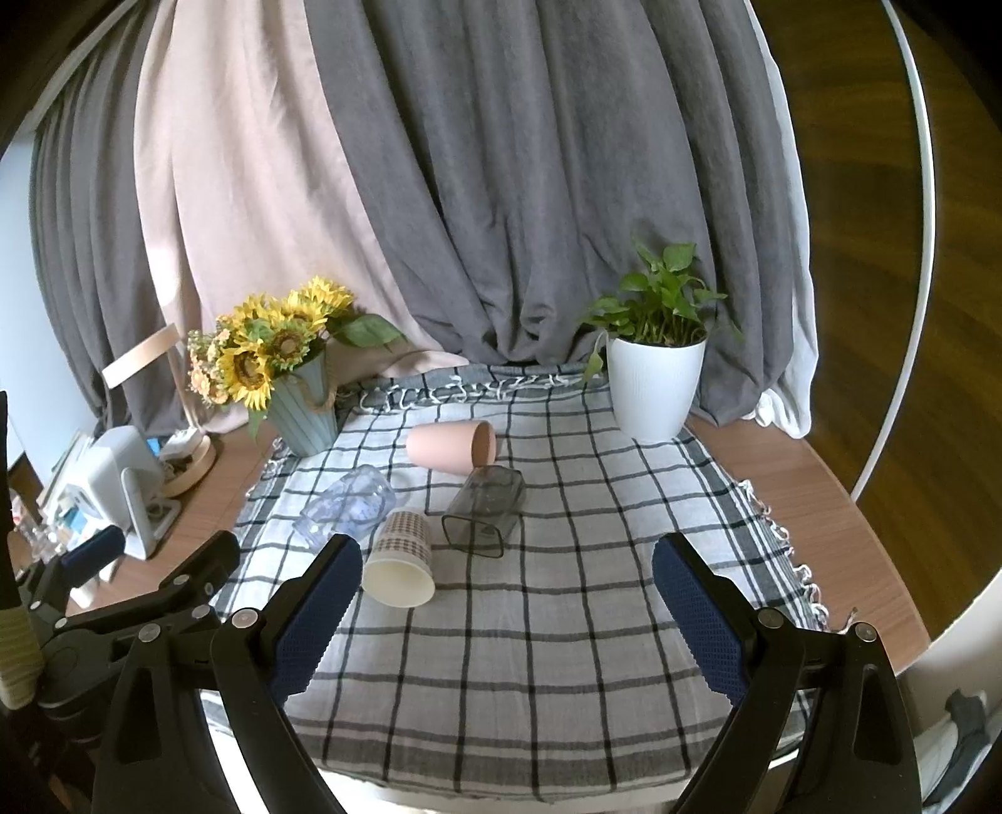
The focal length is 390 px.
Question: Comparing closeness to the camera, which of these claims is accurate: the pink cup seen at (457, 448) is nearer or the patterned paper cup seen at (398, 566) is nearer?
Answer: the patterned paper cup is nearer

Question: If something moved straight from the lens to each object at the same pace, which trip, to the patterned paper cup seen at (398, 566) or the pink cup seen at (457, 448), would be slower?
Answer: the pink cup

